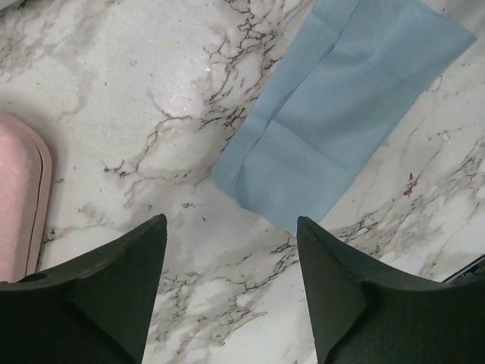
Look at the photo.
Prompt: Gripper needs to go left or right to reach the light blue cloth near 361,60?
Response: right

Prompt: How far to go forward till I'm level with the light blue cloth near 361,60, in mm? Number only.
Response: 66

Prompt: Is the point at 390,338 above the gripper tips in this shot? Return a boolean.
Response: False

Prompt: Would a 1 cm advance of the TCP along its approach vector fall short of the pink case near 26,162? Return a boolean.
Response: True

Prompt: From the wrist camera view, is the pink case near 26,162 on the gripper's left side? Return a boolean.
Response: True

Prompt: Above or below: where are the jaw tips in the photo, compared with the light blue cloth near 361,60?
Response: Below

